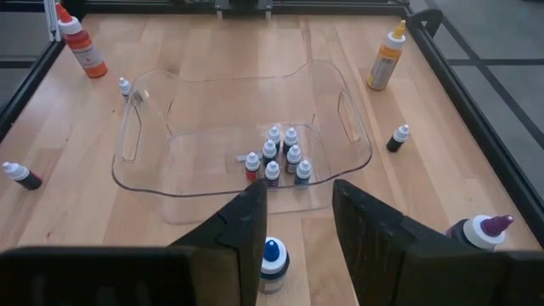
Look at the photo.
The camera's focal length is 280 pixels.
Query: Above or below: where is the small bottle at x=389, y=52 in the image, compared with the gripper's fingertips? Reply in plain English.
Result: In the image, the small bottle at x=389, y=52 is above the gripper's fingertips.
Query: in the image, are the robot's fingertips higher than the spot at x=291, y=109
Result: No.
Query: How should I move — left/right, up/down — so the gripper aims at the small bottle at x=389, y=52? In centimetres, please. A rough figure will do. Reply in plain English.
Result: Slide 17 cm right and 5 cm up.
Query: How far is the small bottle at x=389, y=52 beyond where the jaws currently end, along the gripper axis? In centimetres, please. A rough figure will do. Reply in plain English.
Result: Around 37 cm forward.
